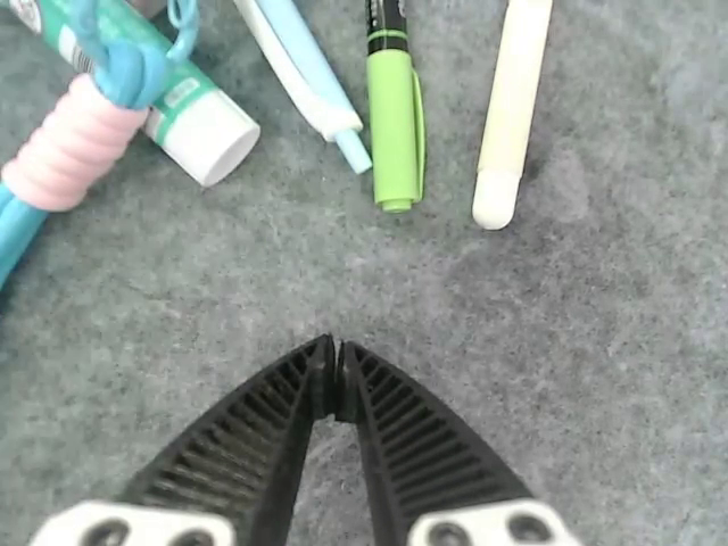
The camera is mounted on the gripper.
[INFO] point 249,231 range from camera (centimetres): 13
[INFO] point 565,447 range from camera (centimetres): 15
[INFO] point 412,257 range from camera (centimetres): 14
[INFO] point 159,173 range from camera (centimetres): 13
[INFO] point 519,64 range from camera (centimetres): 14
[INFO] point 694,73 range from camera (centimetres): 16
